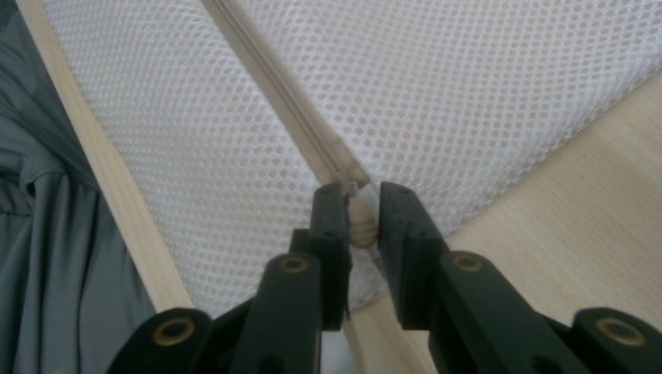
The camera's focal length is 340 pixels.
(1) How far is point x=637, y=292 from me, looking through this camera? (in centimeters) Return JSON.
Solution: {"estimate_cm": 12.4}
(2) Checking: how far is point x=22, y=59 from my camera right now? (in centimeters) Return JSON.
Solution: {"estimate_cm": 27.4}
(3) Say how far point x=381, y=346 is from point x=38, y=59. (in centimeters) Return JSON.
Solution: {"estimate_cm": 33.8}
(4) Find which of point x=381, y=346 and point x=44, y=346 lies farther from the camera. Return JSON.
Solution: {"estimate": "point x=44, y=346"}
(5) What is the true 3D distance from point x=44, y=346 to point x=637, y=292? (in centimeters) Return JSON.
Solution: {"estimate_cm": 30.5}
